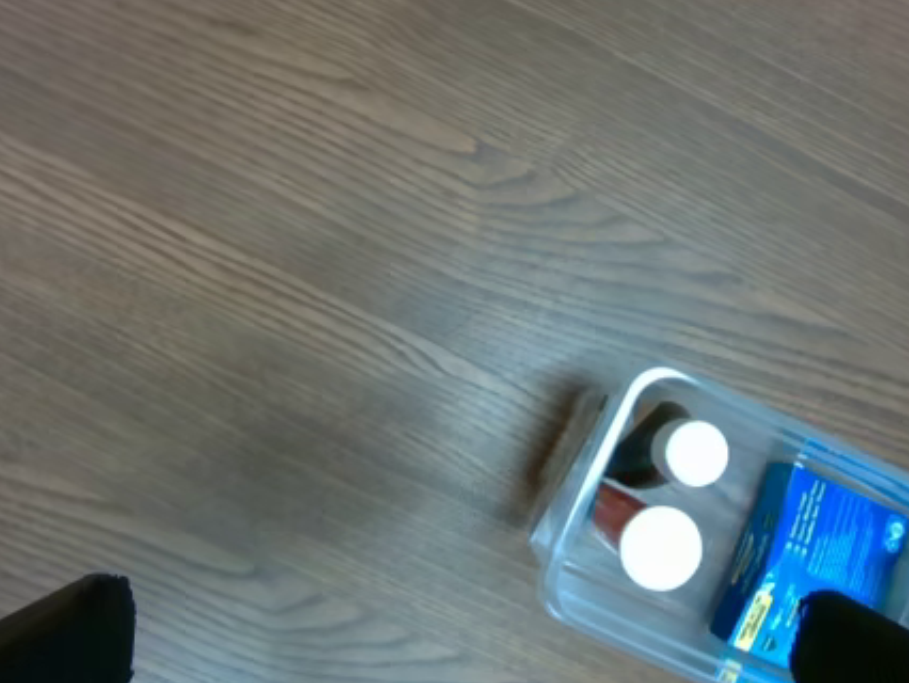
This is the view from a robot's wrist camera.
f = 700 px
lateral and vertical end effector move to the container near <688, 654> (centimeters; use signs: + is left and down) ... (-13.7, 26.5)
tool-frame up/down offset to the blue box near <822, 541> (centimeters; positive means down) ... 19.2
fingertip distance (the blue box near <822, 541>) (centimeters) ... 37.5
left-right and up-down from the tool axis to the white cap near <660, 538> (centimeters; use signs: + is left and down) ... (-8.1, 11.4)
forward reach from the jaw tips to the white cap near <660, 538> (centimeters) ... 15.3
